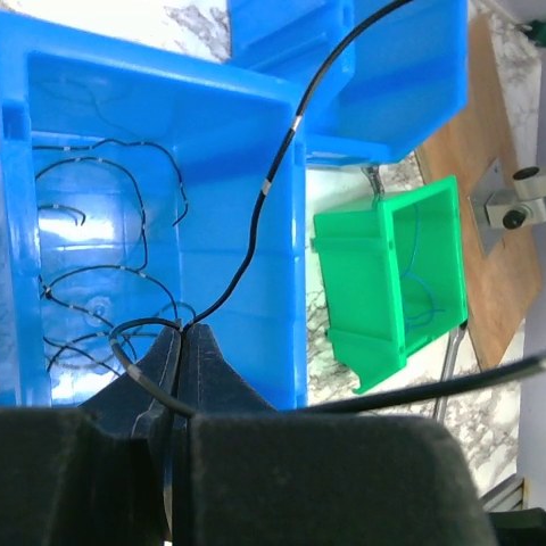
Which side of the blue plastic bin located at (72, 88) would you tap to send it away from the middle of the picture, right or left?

right

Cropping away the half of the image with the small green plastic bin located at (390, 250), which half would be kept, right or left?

left

